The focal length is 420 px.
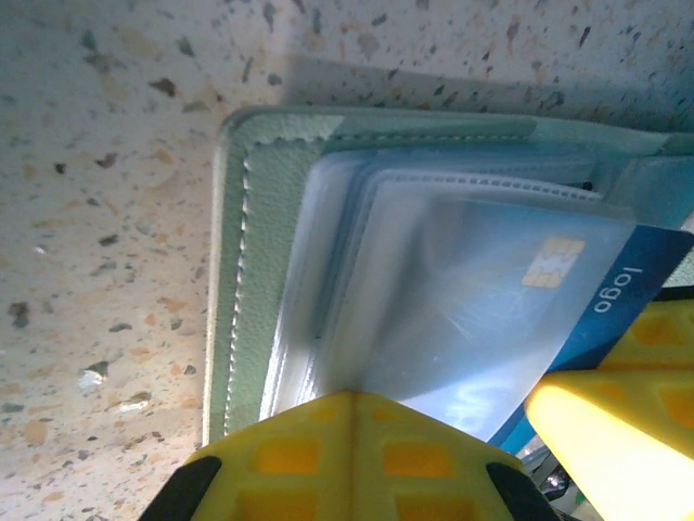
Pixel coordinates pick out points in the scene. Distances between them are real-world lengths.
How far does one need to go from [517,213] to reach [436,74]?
2.6cm

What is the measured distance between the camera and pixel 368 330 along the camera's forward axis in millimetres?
80

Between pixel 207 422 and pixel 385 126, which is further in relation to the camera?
pixel 207 422

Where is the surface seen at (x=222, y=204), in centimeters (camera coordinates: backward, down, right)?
(-6.0, -0.8, -1.8)

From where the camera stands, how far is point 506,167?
0.241ft

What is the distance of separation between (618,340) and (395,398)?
0.051 m

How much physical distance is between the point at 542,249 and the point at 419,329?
0.089ft

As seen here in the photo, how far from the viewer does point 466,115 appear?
7.2cm

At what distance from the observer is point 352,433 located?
0.071 m

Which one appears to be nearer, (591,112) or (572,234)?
(572,234)

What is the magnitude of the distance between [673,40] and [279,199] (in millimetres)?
99

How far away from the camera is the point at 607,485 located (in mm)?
90

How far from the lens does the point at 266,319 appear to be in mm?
74

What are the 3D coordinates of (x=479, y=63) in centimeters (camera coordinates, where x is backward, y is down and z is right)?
(-7.0, -3.3, 2.2)

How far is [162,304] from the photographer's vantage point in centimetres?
6.6

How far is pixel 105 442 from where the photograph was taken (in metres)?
0.077

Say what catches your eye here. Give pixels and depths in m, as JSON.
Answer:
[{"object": "blue credit card", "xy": [638, 291], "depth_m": 0.083}, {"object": "card holder", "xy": [244, 271], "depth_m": 0.067}]

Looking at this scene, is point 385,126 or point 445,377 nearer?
point 385,126
